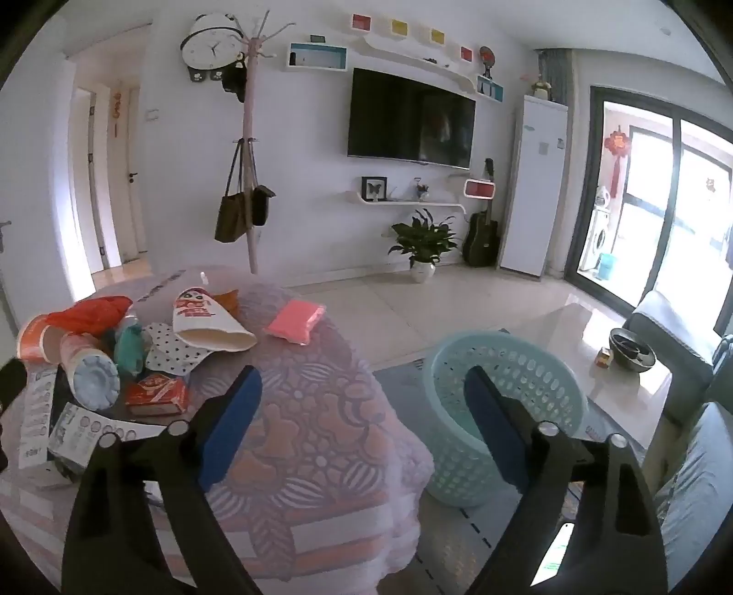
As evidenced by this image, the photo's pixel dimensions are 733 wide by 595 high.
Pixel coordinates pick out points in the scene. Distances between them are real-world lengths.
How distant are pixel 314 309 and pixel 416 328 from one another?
4.160ft

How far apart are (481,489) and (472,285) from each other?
1.89 metres

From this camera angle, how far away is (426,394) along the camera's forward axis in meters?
0.32

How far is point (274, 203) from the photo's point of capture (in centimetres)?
155.0

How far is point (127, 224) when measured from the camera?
2.13 m

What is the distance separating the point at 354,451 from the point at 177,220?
65.91 inches

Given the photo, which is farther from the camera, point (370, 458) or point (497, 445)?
point (370, 458)

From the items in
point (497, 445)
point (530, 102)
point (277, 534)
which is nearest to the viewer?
point (497, 445)

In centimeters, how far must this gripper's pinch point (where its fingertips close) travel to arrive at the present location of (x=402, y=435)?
10.5

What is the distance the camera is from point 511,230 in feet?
7.17

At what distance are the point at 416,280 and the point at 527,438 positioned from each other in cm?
199.9

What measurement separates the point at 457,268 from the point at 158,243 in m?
2.24

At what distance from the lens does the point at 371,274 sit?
6.790 ft

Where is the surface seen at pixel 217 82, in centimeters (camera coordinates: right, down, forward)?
(-81.1, -119.1, 104.4)

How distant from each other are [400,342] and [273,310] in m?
1.15

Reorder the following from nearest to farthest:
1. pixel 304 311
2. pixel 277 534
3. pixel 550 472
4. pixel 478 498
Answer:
1. pixel 550 472
2. pixel 277 534
3. pixel 304 311
4. pixel 478 498

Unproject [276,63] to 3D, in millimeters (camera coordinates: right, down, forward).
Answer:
(-499, -1332, 1124)

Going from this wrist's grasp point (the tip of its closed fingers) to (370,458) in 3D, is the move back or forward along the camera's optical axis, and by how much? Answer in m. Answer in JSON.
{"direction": "forward", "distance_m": 0.038}

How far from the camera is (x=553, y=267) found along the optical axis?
235.5cm

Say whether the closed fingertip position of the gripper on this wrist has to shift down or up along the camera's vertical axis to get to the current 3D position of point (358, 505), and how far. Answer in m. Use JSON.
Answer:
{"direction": "down", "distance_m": 0.089}

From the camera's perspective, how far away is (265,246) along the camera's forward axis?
1.65 m

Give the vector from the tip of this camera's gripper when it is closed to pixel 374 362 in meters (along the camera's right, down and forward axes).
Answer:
(0.042, 0.254, 1.132)

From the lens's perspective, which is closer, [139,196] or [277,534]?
[277,534]

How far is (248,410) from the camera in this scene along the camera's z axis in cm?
9.1

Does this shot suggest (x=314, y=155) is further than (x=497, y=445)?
Yes

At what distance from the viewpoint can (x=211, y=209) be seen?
138.7 centimetres

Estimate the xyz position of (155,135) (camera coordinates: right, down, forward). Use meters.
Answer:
(-1.165, -0.906, 1.038)
